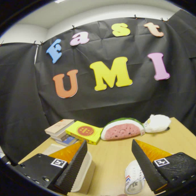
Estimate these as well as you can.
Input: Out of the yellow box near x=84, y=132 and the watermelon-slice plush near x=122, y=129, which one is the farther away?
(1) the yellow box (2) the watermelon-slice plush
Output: 1
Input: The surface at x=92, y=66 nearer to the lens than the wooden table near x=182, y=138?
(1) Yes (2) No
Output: 2
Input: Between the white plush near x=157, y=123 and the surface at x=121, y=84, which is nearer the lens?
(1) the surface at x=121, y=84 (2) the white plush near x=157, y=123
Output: 2
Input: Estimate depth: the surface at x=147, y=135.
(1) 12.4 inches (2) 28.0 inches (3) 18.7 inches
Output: 3
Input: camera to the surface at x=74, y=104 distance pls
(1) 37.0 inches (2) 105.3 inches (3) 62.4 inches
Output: 1
